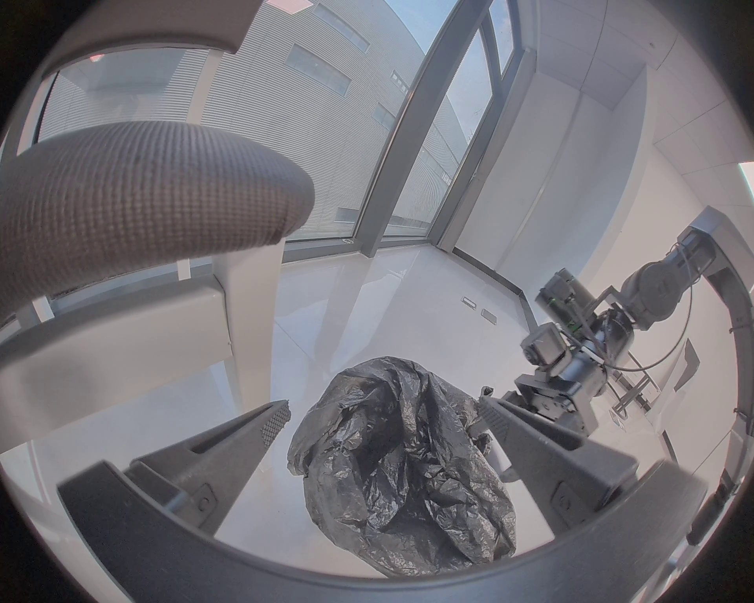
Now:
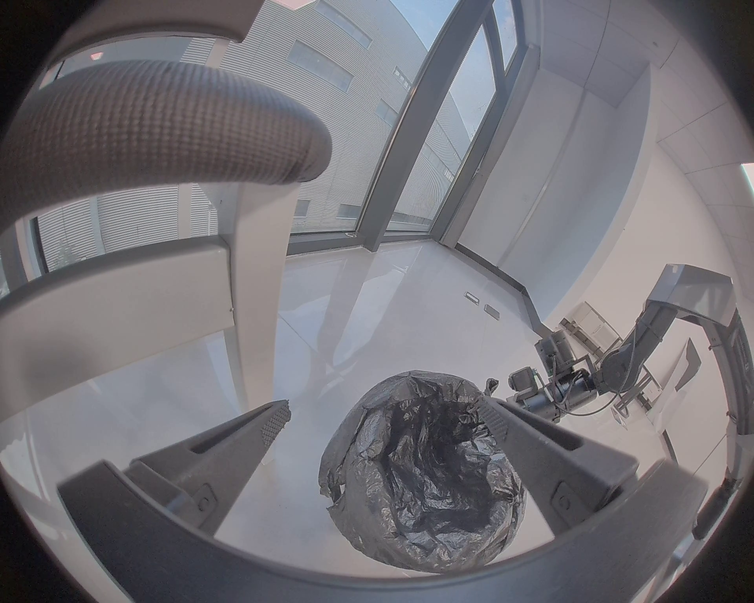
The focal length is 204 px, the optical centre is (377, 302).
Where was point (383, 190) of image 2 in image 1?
[380, 196]
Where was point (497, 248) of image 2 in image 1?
[494, 252]
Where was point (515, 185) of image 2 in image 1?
[512, 188]
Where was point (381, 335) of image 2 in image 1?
[378, 341]
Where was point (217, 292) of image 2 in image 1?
[215, 330]
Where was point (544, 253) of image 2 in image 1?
[541, 256]
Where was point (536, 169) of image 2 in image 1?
[533, 173]
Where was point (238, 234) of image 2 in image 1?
[231, 280]
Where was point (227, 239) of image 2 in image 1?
[222, 281]
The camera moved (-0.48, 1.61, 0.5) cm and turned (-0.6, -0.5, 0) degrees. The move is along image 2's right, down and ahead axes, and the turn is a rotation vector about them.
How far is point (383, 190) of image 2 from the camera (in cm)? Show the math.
Same point in image 1: (380, 196)
Lens distortion: too large to triangulate
Depth by eye ≈ 105.4 cm
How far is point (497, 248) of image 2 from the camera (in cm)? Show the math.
Same point in image 1: (494, 252)
Lens distortion: too large to triangulate
Depth by eye ≈ 208.5 cm
